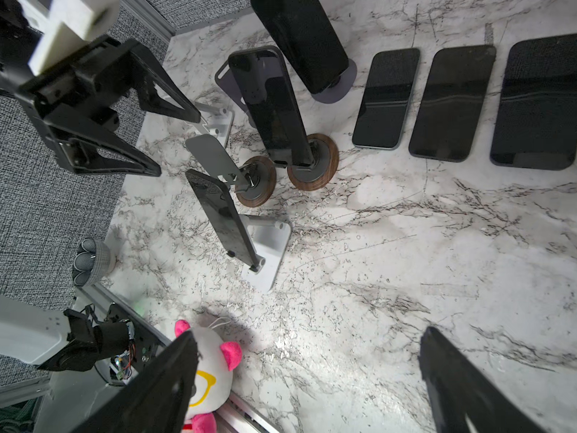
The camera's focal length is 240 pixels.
Which direction, left or right, in the camera's frame, would you tell someone to slide the gripper so it sits level with the black phone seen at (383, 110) side to side?

right

Suppose the black phone is slid to the left in the camera's view while the gripper stays still. Relative to the gripper, is the black phone moving away from it or toward it?

toward it

